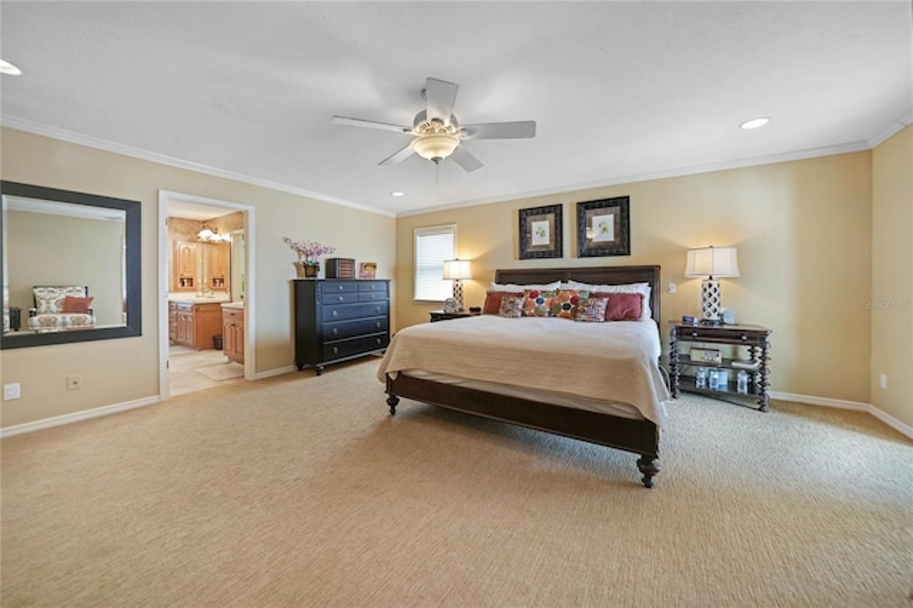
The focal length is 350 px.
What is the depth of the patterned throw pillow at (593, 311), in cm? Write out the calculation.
Edges: (576, 309), (606, 309)
Real size ≈ 31.9 cm
Size in pixels = 606 − 576 = 30 px
Depth = focal length × real size / size in pixels = 350 × 31.9 / 30 = 372.2 cm
